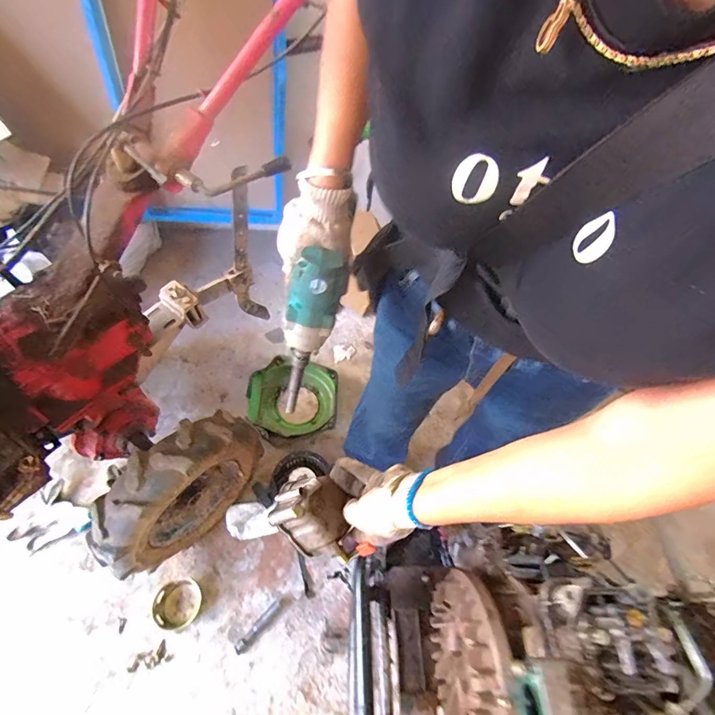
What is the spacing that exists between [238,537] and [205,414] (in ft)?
1.258

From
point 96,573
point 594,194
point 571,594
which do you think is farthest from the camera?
point 96,573

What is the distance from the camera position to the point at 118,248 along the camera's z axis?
0.659 m

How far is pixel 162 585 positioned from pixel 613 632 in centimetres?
93.8

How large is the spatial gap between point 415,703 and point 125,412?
822 millimetres

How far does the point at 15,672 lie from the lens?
0.832 m

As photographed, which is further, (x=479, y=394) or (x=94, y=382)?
(x=94, y=382)

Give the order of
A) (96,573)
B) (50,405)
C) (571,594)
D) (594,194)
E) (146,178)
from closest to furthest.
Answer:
(594,194) < (571,594) < (146,178) < (50,405) < (96,573)

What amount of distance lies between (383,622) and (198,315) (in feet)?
2.465

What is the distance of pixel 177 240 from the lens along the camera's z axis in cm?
154.1

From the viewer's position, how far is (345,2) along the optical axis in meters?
0.343

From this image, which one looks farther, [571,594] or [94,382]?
[94,382]

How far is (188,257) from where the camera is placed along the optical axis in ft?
5.008

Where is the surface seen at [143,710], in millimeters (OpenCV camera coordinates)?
(-447, 736, 809)

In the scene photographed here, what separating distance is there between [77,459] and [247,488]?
0.475 meters

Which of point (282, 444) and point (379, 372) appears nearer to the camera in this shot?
point (379, 372)

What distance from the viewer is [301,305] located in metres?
0.418

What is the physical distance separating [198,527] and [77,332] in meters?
0.564

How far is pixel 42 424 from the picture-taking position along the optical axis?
2.318 feet

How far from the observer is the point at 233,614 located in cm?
91.5

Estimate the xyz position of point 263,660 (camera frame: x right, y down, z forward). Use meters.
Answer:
(-0.211, 0.682, 0.871)

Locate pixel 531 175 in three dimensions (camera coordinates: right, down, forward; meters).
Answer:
(0.083, -0.087, 0.184)

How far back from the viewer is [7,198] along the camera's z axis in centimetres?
102.0
